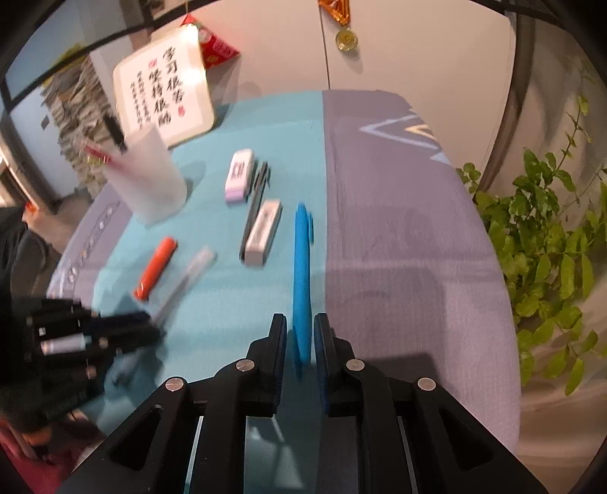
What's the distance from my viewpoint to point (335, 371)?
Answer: 7.5 cm
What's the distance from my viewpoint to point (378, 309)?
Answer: 14.4 cm
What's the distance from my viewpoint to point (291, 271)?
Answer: 16.9 cm
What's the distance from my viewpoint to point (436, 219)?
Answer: 17.7 cm
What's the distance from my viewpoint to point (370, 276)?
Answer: 15.8 cm
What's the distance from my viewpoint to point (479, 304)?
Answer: 13.0 cm
